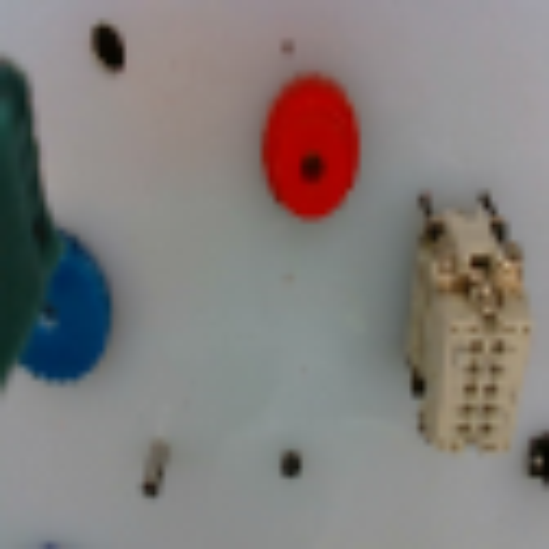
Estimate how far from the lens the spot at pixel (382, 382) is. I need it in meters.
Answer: 0.28
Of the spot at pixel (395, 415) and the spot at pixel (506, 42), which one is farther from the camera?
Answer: spot at pixel (395, 415)
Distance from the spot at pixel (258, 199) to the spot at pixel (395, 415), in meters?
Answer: 0.15
